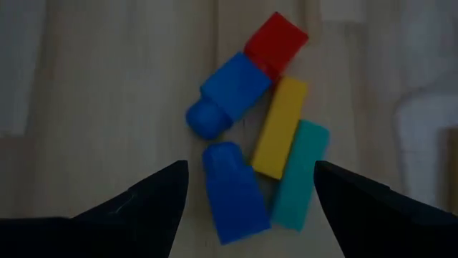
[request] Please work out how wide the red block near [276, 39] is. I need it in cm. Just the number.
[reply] 3.2
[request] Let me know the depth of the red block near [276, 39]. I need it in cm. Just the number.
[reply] 16.5
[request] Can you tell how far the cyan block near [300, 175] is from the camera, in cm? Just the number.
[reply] 16.2
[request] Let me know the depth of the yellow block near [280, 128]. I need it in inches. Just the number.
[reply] 6.5
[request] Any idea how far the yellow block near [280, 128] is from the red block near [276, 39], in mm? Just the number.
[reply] 63
